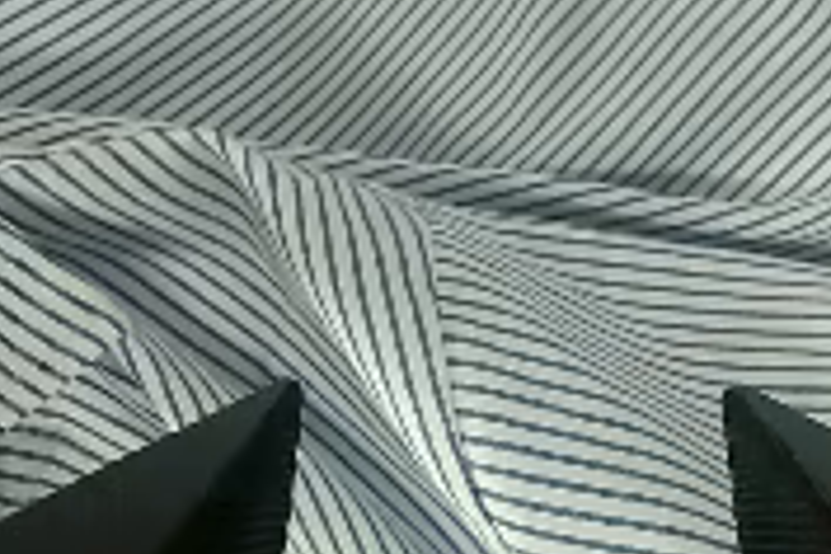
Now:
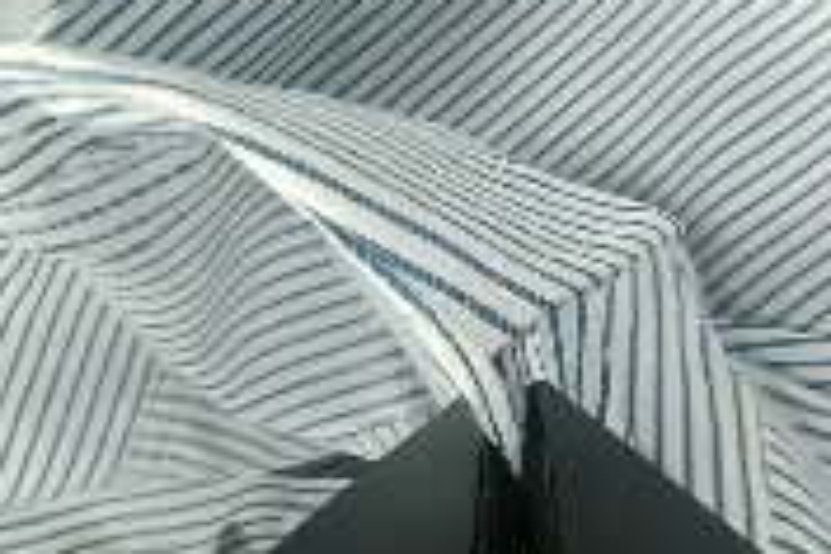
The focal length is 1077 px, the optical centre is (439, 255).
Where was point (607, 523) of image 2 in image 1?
on the gripper
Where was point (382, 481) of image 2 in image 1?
on the gripper
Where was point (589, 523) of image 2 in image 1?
on the gripper
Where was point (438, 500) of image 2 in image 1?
on the gripper
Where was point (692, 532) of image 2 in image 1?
on the gripper
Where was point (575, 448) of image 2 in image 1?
on the gripper
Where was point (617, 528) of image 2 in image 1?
on the gripper
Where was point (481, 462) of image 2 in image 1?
on the gripper
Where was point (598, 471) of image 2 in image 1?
on the gripper
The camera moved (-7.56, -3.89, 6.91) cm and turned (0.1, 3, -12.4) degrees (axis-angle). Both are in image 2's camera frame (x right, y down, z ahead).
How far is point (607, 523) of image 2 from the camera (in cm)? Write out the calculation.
In image 1: it moves with the camera, so can't triangulate
Estimated depth ≈ 11.5 cm
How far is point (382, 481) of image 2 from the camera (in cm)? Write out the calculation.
In image 1: it moves with the camera, so can't triangulate
Estimated depth ≈ 12.6 cm
